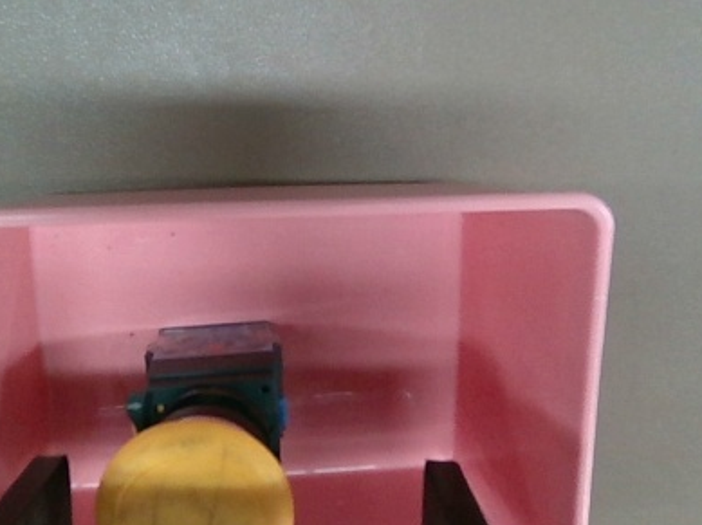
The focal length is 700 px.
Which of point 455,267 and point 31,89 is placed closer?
point 31,89

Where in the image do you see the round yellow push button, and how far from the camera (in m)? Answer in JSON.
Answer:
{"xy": [197, 513], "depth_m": 0.132}

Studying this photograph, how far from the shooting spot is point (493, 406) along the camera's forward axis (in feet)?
0.661

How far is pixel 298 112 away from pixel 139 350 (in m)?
0.084

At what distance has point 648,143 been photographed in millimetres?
219

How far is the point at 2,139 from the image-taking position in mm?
185

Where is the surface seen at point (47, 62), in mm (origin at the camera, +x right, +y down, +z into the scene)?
(-83, -55, 182)

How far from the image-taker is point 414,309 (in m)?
0.218

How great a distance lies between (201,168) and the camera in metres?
0.197

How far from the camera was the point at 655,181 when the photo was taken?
22.3cm

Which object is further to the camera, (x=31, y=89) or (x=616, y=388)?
(x=616, y=388)

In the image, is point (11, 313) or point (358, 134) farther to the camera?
point (358, 134)

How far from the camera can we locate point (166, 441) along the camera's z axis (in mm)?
132

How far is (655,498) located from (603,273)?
141 millimetres

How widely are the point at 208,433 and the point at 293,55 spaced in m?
0.110

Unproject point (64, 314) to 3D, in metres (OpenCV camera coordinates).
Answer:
(-0.083, 0.015, 0.198)

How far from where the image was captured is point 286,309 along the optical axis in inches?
8.28

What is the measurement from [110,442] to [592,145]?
0.173m
